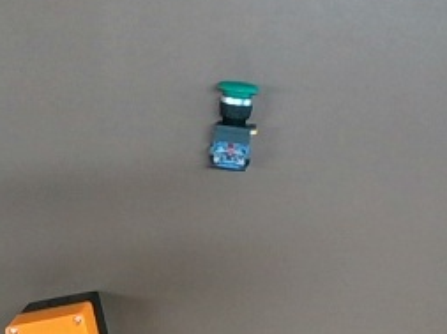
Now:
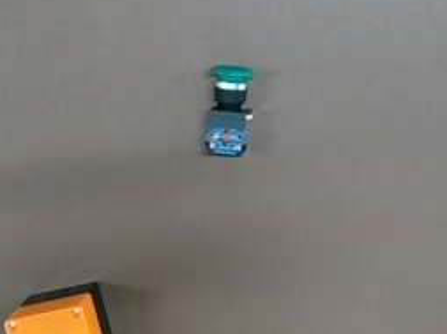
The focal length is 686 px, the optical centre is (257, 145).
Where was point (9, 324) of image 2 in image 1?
[10, 330]
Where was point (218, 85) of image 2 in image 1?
[223, 100]
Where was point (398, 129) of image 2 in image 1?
[398, 148]
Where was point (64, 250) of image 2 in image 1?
[66, 258]
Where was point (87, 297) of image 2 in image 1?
[87, 306]
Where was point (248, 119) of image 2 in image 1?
[252, 134]
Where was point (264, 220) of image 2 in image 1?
[264, 233]
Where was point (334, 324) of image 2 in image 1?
out of view
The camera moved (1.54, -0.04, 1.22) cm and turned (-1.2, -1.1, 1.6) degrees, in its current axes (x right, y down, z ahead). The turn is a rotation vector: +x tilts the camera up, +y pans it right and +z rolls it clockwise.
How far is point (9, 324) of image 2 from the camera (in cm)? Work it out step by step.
Same point in image 1: (10, 330)
Lens distortion: small
Without the rotation = (10, 330) rotated by (1.2, 1.1, -1.6) degrees = (31, 320)
Parallax in x = 31 − 9 = 22 px
Pixels from centre = 31 − 257 = -226 px
Depth = (focal length × move right − pixels from centre × move ahead) ÷ parallax = (686 × 1.54 − (-226) × 1.22) ÷ 22 = (1056.44 − (-275.72)) ÷ 22 = 1332.16 ÷ 22 = 60.6 cm
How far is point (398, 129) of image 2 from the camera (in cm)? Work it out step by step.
Same point in image 1: (398, 148)
Lens distortion: small
Without the rotation = (398, 148) rotated by (1.2, 1.1, -1.6) degrees = (412, 129)
Parallax in x = 412 − 398 = 14 px
Pixels from centre = 412 − 257 = 155 px
Depth = (focal length × move right − pixels from centre × move ahead) ÷ parallax = (686 × 1.54 − 155 × 1.22) ÷ 14 = (1056.44 − 189.1) ÷ 14 = 867.34 ÷ 14 = 62.0 cm
